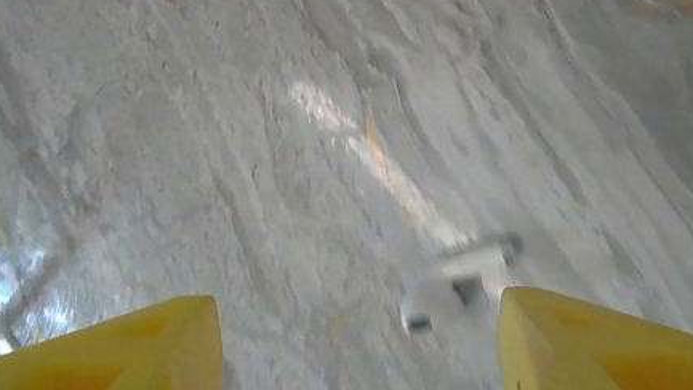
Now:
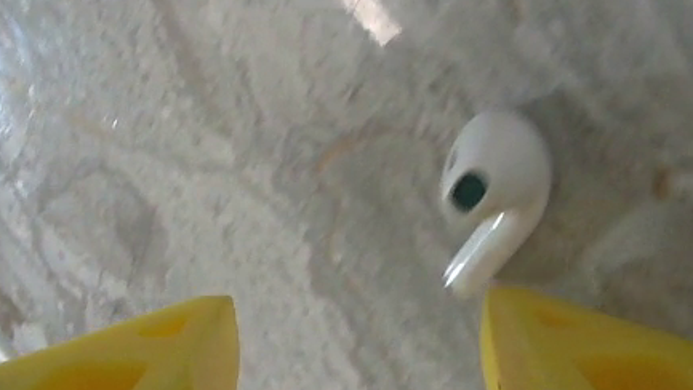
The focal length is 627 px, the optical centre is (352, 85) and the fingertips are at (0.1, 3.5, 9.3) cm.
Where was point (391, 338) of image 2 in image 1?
out of view
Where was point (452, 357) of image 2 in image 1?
out of view
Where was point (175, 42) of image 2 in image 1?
[249, 259]
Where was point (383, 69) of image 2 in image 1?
[359, 270]
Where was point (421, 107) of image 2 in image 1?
[381, 291]
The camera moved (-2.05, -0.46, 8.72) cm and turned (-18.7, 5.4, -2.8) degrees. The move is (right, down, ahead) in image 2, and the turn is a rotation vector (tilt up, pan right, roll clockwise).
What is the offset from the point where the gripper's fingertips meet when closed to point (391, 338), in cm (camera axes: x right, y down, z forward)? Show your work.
Same point in image 1: out of view, so can't triangulate
Depth by eye ≈ 11.1 cm
Right of the camera = (x - centre x) · depth / focal length = (391 - 352) · 11.1 / 627 = 0.7 cm
Down from the camera = (y - centre y) · depth / focal length = (338 - 85) · 11.1 / 627 = 4.5 cm
Offset = (right, down, depth) - fingertips = (0.7, 4.5, 11.1) - (0.1, 3.5, 9.3) = (0.6, 1.0, 1.8) cm
Between the fingers? maybe
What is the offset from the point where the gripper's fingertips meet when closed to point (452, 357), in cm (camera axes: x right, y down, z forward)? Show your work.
Same point in image 1: out of view, so can't triangulate
Depth by eye ≈ 10.7 cm
Right of the camera = (x - centre x) · depth / focal length = (452 - 352) · 10.7 / 627 = 1.7 cm
Down from the camera = (y - centre y) · depth / focal length = (357 - 85) · 10.7 / 627 = 4.6 cm
Offset = (right, down, depth) - fingertips = (1.7, 4.6, 10.7) - (0.1, 3.5, 9.3) = (1.6, 1.1, 1.4) cm
Between the fingers? maybe
